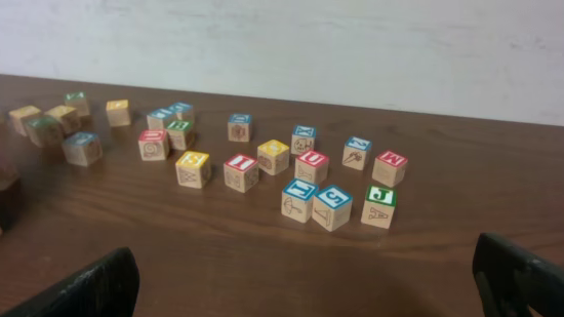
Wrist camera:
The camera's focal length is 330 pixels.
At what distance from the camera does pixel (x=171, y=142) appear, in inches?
18 in
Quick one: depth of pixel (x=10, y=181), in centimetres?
39 cm
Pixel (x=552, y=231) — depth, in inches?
14 in
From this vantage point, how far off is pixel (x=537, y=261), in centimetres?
7 cm
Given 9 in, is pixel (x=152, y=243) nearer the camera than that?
no
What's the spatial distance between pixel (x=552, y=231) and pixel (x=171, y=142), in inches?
18 in
